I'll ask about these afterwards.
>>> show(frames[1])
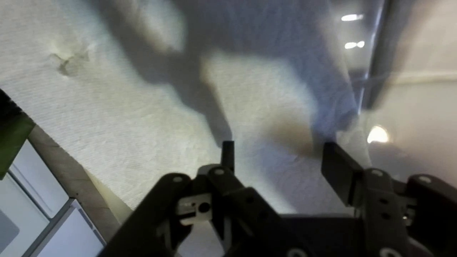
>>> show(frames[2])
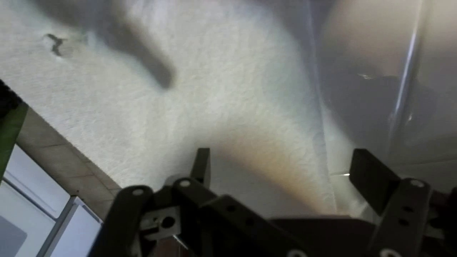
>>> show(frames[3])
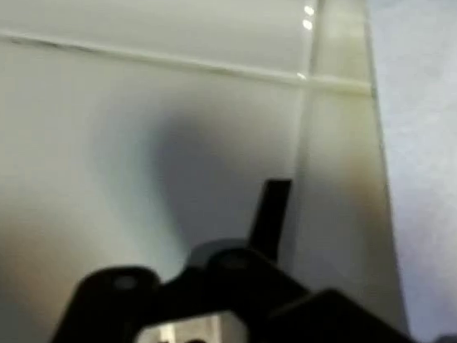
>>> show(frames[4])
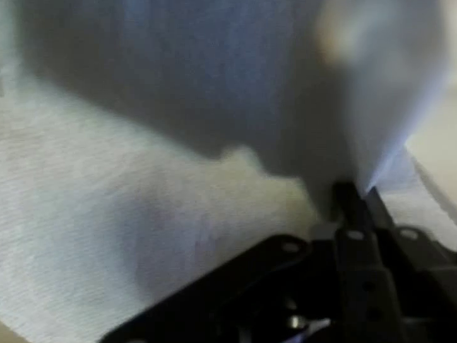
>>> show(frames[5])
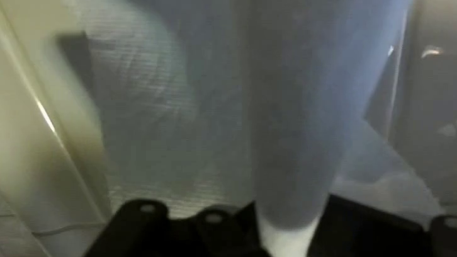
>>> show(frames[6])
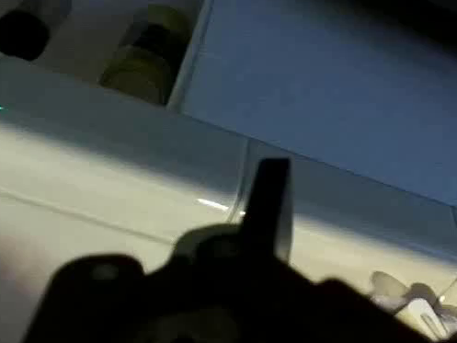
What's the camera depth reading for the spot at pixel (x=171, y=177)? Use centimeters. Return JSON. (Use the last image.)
{"answer_cm": 40.2}
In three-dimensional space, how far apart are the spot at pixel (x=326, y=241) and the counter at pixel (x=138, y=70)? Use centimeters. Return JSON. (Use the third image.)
{"answer_cm": 11.7}
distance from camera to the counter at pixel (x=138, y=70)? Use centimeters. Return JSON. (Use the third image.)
{"answer_cm": 27.0}
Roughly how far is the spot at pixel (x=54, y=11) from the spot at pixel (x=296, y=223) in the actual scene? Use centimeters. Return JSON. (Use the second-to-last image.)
{"answer_cm": 11.7}
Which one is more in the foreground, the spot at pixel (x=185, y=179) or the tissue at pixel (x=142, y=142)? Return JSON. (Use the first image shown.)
{"answer": "spot at pixel (x=185, y=179)"}
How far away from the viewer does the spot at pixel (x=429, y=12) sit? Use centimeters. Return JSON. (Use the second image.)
{"answer_cm": 13.9}
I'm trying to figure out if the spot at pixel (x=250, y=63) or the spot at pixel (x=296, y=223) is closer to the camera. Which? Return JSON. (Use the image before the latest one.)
{"answer": "spot at pixel (x=296, y=223)"}
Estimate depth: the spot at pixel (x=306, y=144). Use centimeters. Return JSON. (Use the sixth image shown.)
{"answer_cm": 51.3}
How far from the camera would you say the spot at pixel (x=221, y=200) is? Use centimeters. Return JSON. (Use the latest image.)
{"answer_cm": 41.0}
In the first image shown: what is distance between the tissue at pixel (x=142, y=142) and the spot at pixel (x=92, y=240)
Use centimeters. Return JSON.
{"answer_cm": 230.7}
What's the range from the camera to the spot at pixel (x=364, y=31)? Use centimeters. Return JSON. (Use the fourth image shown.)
{"answer_cm": 13.8}
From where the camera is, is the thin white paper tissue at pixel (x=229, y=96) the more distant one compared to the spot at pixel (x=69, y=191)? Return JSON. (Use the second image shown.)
{"answer": false}
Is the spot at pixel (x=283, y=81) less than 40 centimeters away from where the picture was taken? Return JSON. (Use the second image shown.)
{"answer": true}
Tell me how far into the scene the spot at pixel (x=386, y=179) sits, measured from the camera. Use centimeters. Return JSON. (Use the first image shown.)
{"answer_cm": 11.7}
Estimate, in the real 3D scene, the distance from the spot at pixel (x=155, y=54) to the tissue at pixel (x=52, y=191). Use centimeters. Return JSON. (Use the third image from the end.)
{"answer_cm": 5.8}
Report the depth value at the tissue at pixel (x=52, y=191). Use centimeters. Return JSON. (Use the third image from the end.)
{"answer_cm": 15.9}
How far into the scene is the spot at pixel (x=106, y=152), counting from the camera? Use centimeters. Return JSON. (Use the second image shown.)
{"answer_cm": 20.0}
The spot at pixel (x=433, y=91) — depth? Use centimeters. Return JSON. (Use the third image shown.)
{"answer_cm": 26.1}
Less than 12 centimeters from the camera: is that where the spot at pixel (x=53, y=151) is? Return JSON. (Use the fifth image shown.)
{"answer": false}
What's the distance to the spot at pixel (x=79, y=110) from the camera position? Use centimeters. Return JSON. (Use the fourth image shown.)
{"answer_cm": 14.8}
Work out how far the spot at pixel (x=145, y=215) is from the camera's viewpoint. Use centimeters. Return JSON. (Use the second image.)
{"answer_cm": 10.0}
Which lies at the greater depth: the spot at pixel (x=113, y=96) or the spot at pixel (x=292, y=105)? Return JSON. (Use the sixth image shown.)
{"answer": "spot at pixel (x=292, y=105)"}
